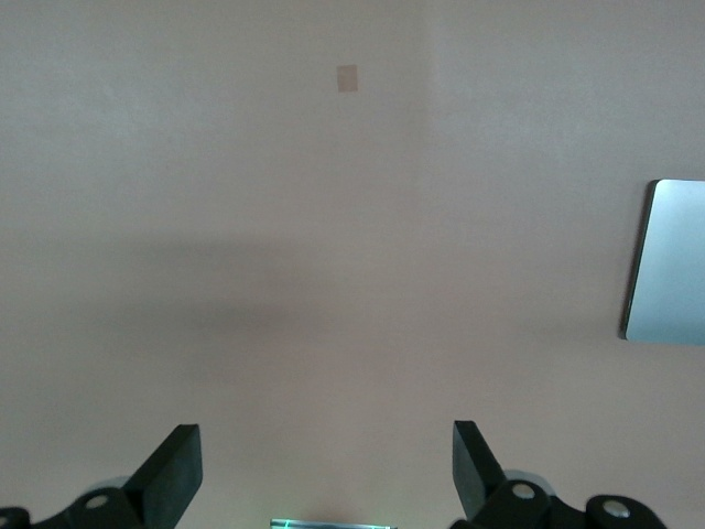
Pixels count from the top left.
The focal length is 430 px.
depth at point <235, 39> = 505 mm
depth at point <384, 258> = 556 mm
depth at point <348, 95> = 514 mm
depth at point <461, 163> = 526 mm
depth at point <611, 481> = 616 mm
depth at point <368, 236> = 551 mm
